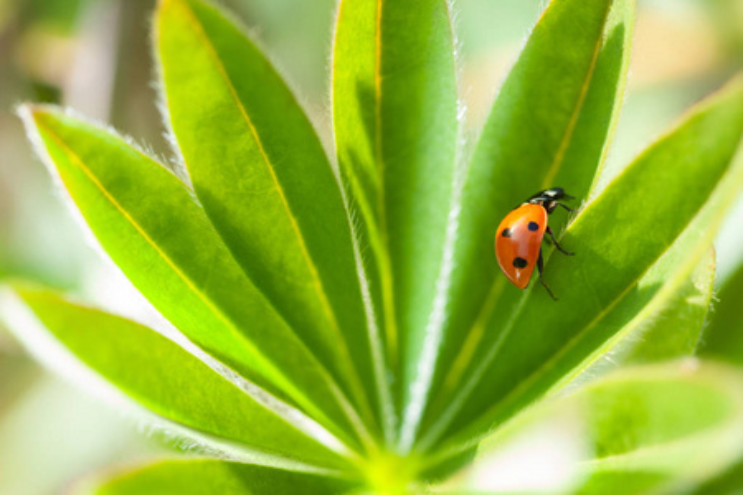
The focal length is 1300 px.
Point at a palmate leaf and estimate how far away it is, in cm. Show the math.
Position in the image: (179, 259)
Endpoints: (33, 108), (344, 434)
Span in the image = √((344 - 33)² + (434 - 108)²) = 451 px
Actual span ≈ 2.9 cm
Distance from the camera = focal length × actual span / span in the image = 1300 × 2.9 / 451 = 8.4 cm
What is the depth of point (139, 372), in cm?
7.9
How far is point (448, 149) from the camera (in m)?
0.090
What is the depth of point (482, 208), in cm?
9.3
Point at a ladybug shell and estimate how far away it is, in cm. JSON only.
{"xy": [520, 241], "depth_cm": 8.7}
